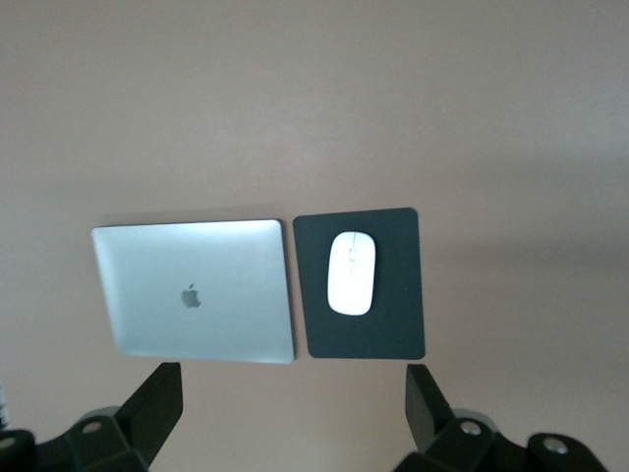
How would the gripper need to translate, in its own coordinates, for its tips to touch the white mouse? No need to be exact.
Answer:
Right 2 inches, then up 1 inch, then forward 13 inches
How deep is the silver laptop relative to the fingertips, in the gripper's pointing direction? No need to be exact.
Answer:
About 15 inches
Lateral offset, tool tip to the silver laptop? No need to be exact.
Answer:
Left 7 inches
